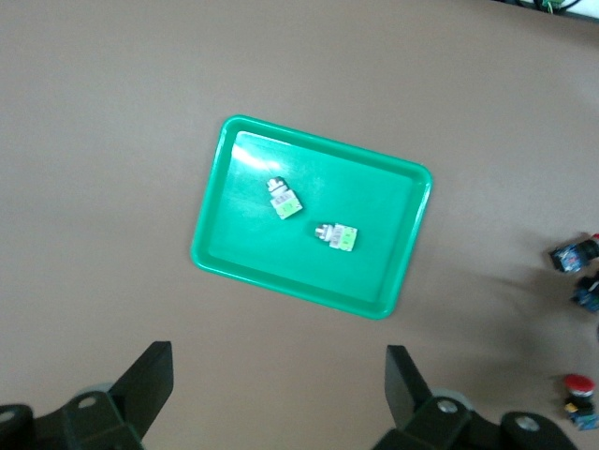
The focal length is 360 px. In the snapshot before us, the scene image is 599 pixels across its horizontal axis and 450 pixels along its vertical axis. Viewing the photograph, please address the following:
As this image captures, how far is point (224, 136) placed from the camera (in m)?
0.565

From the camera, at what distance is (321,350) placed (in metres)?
0.614

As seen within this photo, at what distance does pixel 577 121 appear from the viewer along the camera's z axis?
55.9 centimetres

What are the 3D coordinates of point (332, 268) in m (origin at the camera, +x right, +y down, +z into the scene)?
(0.050, 0.065, 0.599)

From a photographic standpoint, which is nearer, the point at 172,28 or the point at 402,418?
the point at 402,418

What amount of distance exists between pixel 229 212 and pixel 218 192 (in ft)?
0.121

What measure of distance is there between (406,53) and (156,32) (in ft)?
1.301

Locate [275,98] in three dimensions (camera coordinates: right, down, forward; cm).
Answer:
(-4.3, -20.7, 57.6)

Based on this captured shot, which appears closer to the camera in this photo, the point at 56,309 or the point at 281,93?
the point at 281,93

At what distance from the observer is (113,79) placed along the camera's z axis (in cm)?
58.4

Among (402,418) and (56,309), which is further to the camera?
(56,309)

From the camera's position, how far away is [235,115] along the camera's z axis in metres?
0.562

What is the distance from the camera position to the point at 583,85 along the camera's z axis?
55.3 centimetres

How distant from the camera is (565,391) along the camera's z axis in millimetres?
603

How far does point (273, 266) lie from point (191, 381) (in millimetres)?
251

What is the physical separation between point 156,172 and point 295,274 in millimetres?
283

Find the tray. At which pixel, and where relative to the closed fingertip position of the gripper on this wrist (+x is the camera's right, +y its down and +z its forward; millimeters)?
[243,244], offset (-87, -37, 438)

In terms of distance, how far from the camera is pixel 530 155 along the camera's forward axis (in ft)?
1.861
